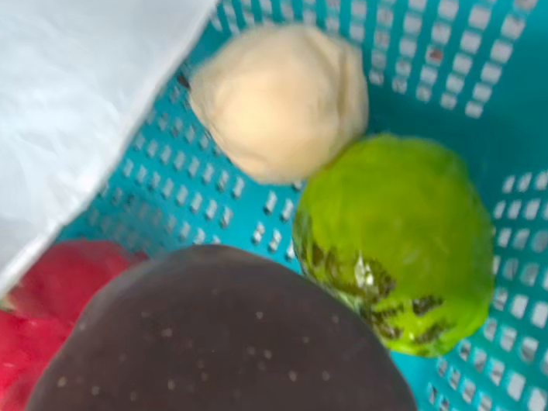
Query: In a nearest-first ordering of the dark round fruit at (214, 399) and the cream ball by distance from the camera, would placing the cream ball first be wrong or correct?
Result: wrong
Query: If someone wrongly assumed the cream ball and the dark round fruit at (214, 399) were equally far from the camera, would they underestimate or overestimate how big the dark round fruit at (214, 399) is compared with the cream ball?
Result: overestimate
